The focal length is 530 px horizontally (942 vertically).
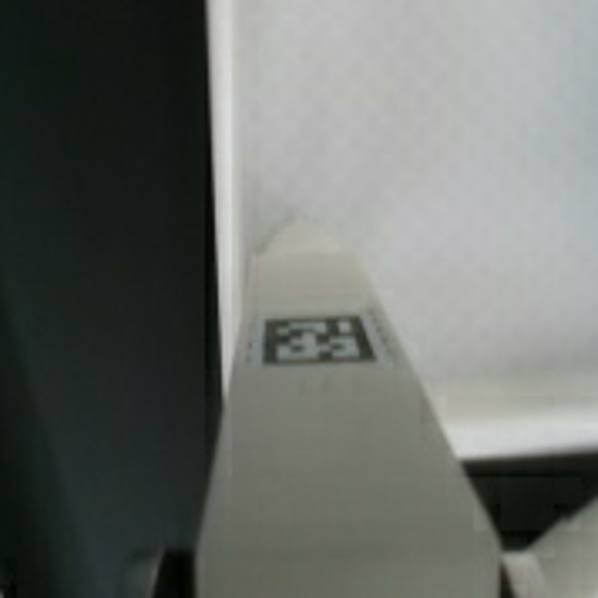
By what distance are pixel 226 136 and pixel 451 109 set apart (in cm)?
7.6

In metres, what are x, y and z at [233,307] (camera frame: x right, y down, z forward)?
(-0.023, 0.002, 0.184)

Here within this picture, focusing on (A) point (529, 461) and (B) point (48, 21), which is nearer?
(B) point (48, 21)

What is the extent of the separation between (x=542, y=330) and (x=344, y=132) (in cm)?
8.1

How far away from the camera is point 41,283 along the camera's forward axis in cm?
18.6

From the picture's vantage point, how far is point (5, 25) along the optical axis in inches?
6.90

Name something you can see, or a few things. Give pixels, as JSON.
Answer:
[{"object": "leg", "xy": [330, 478]}]

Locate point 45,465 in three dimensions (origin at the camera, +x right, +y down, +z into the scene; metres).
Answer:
(-0.093, 0.034, 0.194)

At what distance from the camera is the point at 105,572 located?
0.199m

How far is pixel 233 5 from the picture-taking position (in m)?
0.175

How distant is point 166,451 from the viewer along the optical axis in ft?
0.636

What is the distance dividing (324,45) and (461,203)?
0.056m

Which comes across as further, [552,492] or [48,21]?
[552,492]

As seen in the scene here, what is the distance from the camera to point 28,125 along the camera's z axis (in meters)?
0.179

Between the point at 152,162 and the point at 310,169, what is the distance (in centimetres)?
5.4

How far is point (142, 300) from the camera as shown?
0.187 m

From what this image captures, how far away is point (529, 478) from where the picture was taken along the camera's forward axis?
197 millimetres
